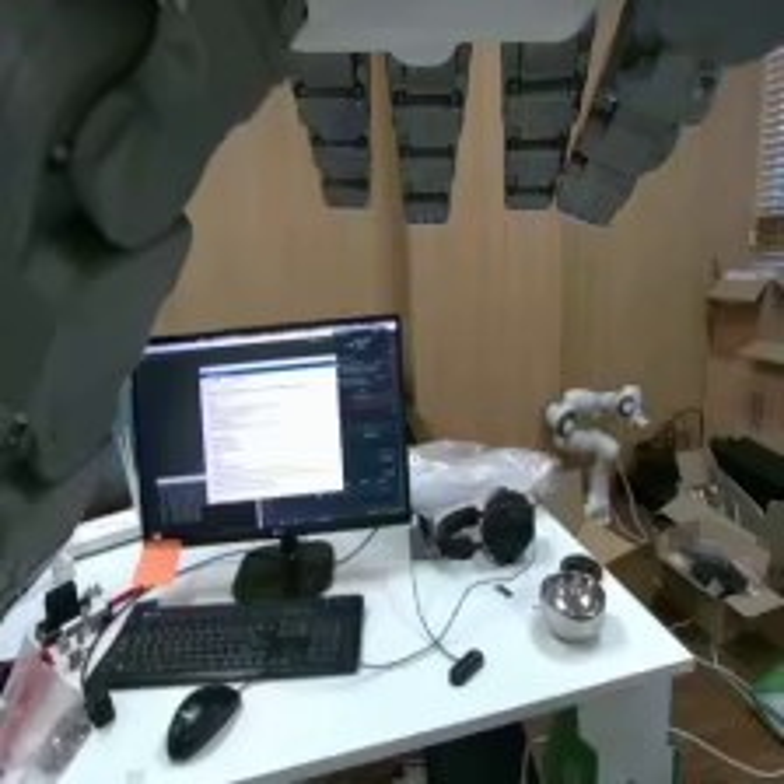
Question: Before I do anything, I need to know how wide the metal bowl is. Use metres.
Answer: roughly 0.101 m

Question: Find the distance between the metal bowl @ (x=572, y=603) and the monitor @ (x=285, y=435). Use metres.
Answer: roughly 0.592 m

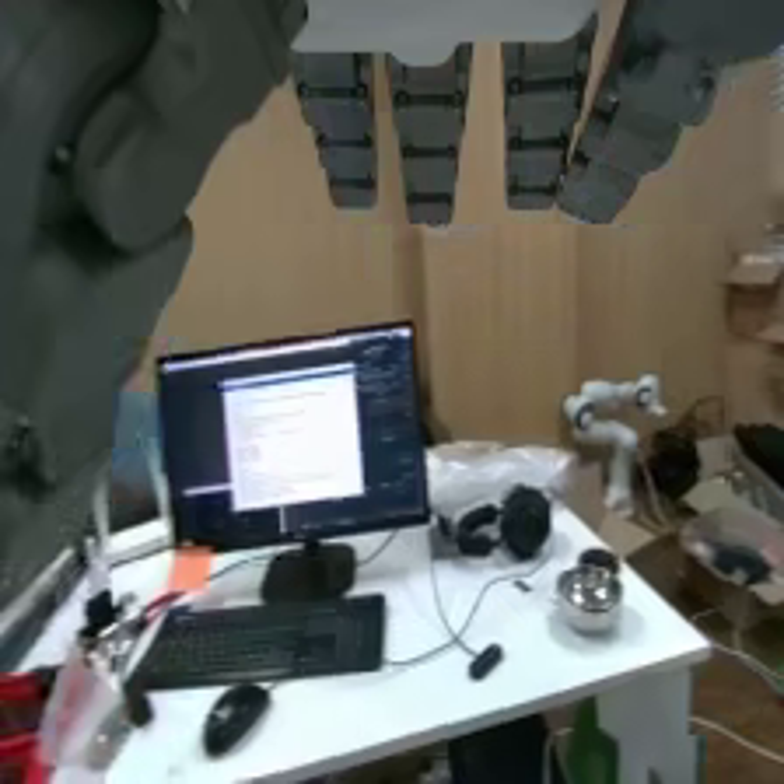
Question: Find the distance between the monitor @ (x=309, y=442) and the metal bowl @ (x=589, y=596). Use metres.
Answer: roughly 0.586 m

